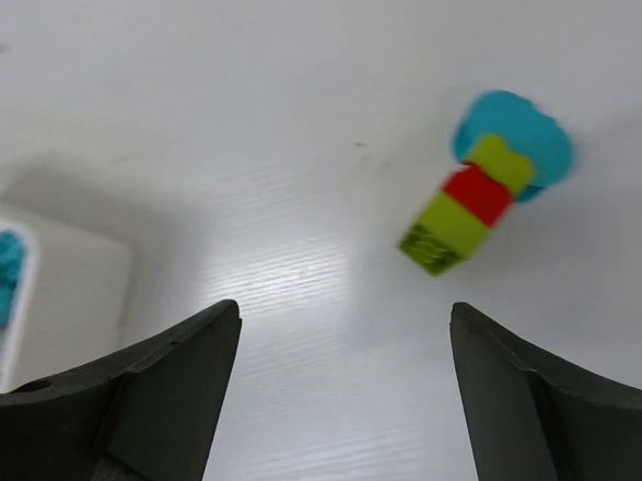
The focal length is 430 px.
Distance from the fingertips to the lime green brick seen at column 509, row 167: 5 inches.
